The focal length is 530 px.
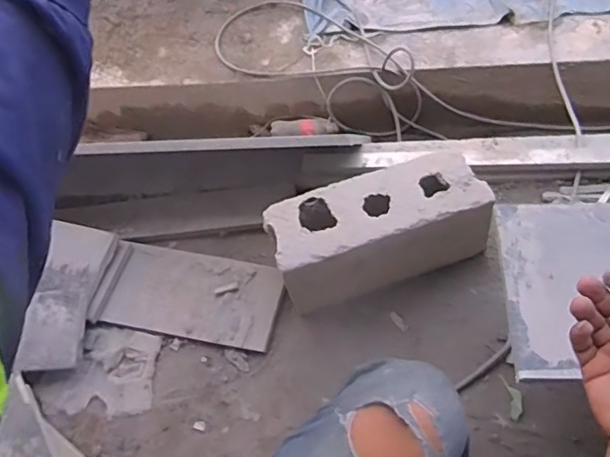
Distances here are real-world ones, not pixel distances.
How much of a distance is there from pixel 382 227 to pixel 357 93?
650 mm

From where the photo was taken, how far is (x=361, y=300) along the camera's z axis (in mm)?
1011

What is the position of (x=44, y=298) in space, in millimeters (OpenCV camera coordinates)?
(-471, 130, 1054)

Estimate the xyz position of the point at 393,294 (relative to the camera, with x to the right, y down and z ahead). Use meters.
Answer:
(0.172, 0.127, 1.004)

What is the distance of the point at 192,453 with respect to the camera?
36.81 inches

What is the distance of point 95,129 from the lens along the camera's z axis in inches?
62.64

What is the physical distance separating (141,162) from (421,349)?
70.9 cm

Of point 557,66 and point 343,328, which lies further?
point 557,66

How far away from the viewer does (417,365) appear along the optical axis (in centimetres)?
49.0

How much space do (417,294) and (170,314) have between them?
47.1cm

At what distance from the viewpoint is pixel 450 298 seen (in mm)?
976

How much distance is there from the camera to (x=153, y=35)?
1.631m

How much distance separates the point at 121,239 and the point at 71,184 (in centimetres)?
17.3

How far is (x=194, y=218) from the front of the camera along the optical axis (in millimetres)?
1177

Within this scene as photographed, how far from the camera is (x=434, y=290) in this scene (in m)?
0.992

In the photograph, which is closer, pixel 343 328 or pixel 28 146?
pixel 28 146

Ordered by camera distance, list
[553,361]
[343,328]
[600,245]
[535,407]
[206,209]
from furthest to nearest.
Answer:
[206,209], [343,328], [535,407], [600,245], [553,361]

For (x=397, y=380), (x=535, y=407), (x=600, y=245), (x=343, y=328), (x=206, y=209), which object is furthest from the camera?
(x=206, y=209)

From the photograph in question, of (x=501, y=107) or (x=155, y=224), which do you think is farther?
(x=501, y=107)

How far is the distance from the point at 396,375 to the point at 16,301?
0.297 meters

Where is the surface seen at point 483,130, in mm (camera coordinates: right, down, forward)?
(505, -275, 1450)

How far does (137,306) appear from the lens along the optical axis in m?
1.075

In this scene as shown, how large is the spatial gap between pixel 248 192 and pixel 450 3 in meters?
0.842
